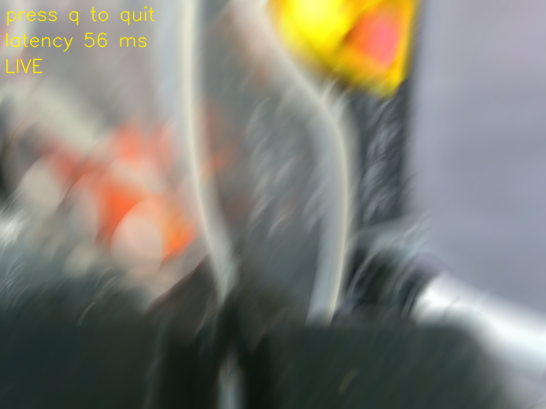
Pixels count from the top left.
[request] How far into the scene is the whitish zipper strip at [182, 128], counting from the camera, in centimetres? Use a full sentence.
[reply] From the viewpoint of this photo, the whitish zipper strip at [182, 128] is 7.9 centimeters away.
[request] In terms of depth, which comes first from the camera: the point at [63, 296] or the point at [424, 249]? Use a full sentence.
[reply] Of the two, the point at [63, 296] and the point at [424, 249], the one nearest the camera is the point at [63, 296].
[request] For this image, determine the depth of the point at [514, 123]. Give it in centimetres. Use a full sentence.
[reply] The distance from the camera to the point at [514, 123] comes out to 67.1 centimeters.
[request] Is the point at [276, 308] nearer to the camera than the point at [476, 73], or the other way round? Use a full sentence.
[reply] When the point at [476, 73] and the point at [276, 308] are compared by distance to the camera, the closer is the point at [276, 308].
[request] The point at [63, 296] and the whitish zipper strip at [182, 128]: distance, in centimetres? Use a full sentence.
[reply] The 3D distance between the point at [63, 296] and the whitish zipper strip at [182, 128] comes to 33.0 centimeters.
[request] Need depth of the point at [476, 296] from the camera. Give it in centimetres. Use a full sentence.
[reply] Looking through the camera, the point at [476, 296] is about 75.2 centimeters away.
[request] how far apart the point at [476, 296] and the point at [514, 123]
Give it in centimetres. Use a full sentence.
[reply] distance from the point at [476, 296] to the point at [514, 123] is roughly 32.8 centimeters
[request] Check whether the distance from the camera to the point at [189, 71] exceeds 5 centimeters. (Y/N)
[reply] Y.
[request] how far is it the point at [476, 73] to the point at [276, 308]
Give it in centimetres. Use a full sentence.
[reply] In the real scene, the point at [476, 73] and the point at [276, 308] are separated by 76.1 centimeters, point to point.
